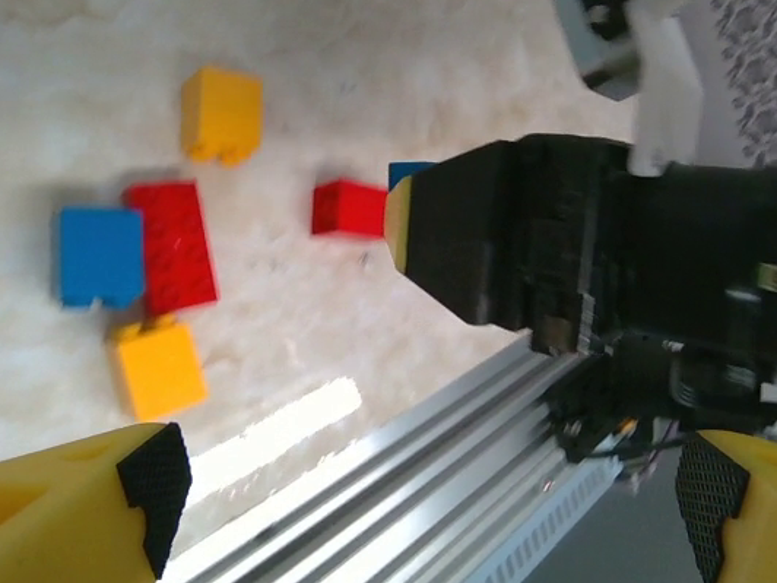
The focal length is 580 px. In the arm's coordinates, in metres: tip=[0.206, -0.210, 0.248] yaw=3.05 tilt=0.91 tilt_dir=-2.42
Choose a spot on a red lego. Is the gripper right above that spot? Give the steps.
Red lego: at (180, 276)
Spot straight below the gripper: (99, 373)
Error right in the image ~ 0.028 m
Error up in the image ~ 0.047 m
Image right, in the arm's axes = (cos(yaw), sin(yaw)) = (cos(3.05), sin(3.05)) = (-0.996, 0.091)
Image up, in the arm's axes = (-sin(yaw), cos(yaw)) = (-0.091, -0.996)
Move = error right * image right + error up * image up = 0.028 * (-0.996, 0.091) + 0.047 * (-0.091, -0.996) = (-0.032, -0.044) m
New position = tip + move = (0.206, -0.210) + (-0.032, -0.044) = (0.174, -0.254) m
Length of the move = sqrt((-0.032)**2 + (-0.044)**2) = 0.054 m
Lined up (within 0.02 m)? 0.054 >= 0.02, so no
